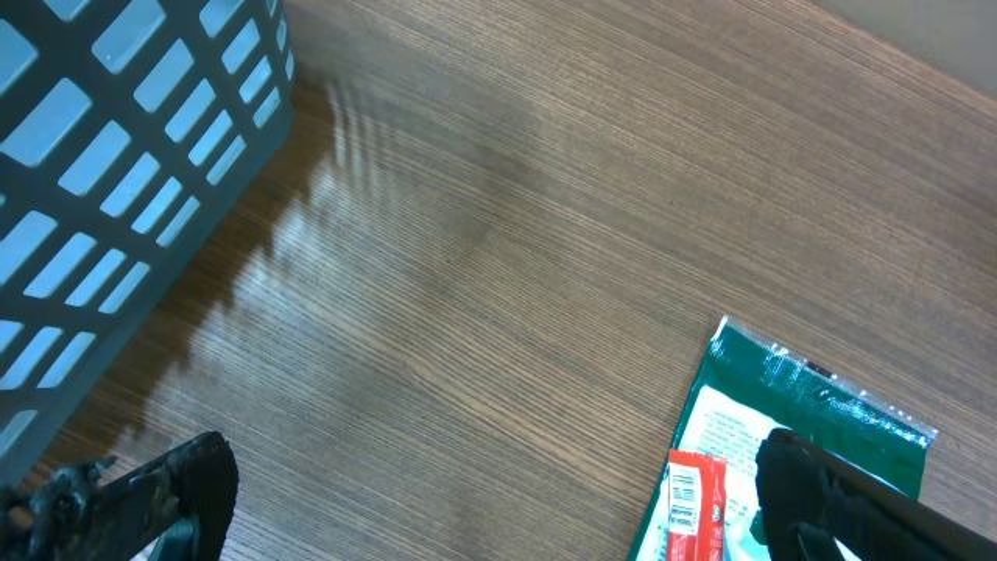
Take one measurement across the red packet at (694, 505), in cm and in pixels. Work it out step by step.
Real size ≈ 3.1 cm
Endpoints: (669, 505), (725, 506)
Size in the image = √((725 − 669)² + (506 − 505)²) = 56 px
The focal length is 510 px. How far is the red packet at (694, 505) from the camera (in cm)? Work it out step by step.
Depth = focal length × real size ÷ size in the image = 510 × 3.1 ÷ 56 = 28.2 cm
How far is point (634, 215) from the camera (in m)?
0.318
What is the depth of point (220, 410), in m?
0.264
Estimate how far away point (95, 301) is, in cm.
21.2
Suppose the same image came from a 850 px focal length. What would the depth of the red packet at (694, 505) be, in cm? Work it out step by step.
Depth = focal length × real size ÷ size in the image = 850 × 3.1 ÷ 56 = 47.1 cm
